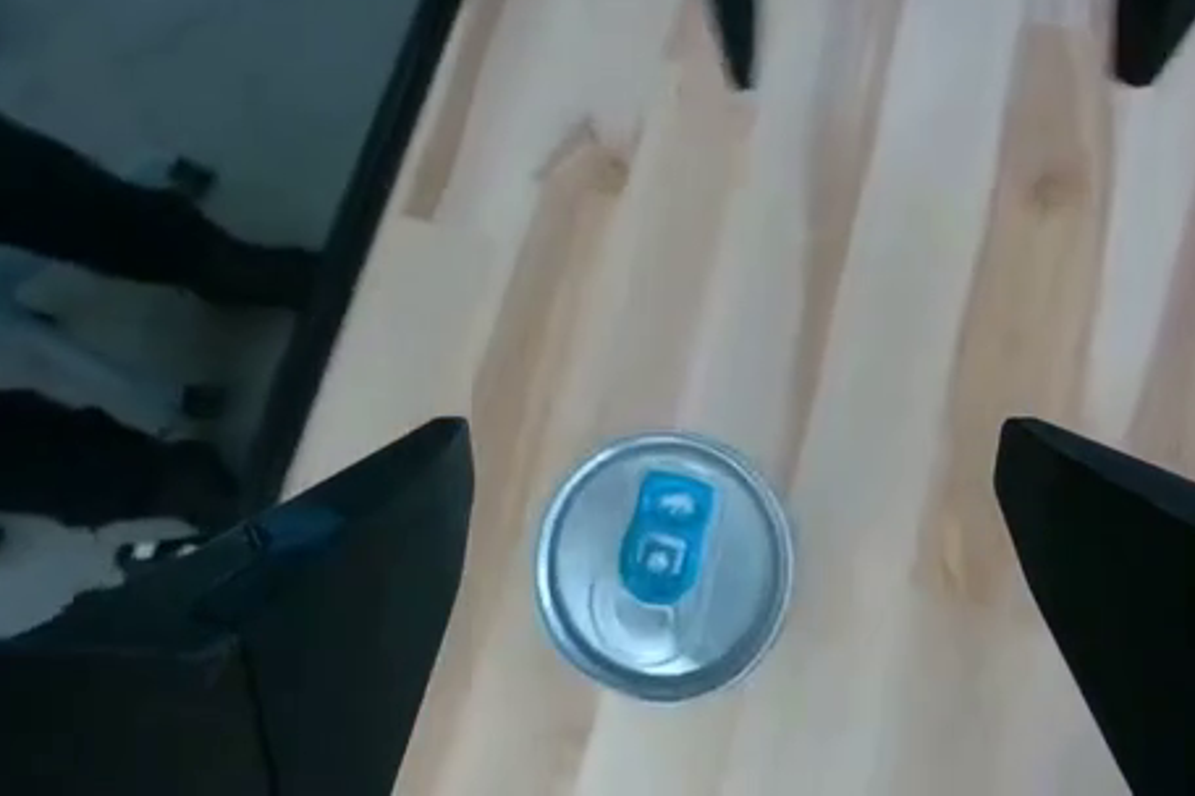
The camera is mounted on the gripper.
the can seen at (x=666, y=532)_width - 5.0 centimeters
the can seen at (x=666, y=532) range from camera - 16.6 centimeters
